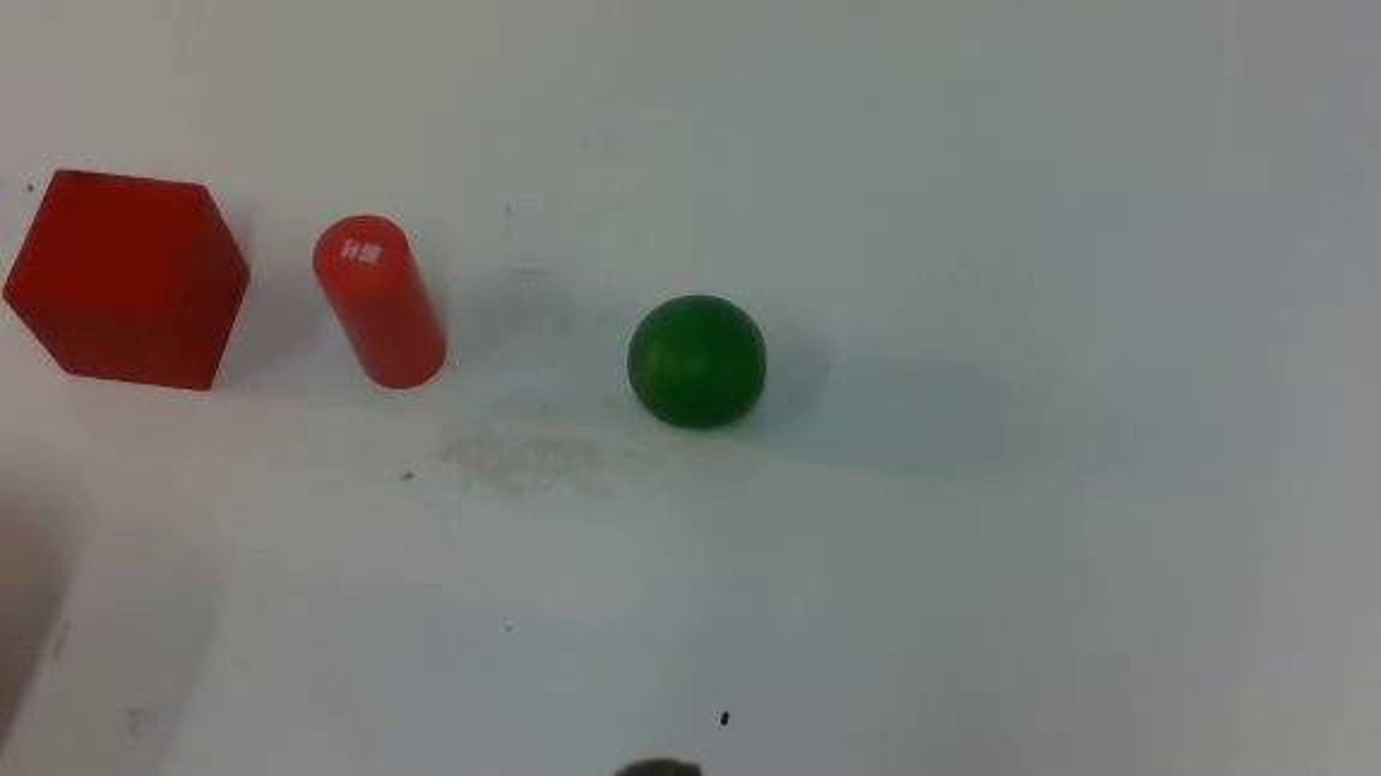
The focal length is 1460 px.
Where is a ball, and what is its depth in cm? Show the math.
Pixel: (700, 363)
Opposite edges: (628, 362), (764, 362)
Apparent size = 764 - 628 = 136 px
True size ≈ 4.3 cm
Depth = focal length · true size / apparent size = 1460 · 4.3 / 136 = 46.2 cm
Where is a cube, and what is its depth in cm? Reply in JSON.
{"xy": [126, 279], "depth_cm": 45.1}
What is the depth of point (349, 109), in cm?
54.6
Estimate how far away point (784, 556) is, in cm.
46.4
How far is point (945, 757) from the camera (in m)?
0.434
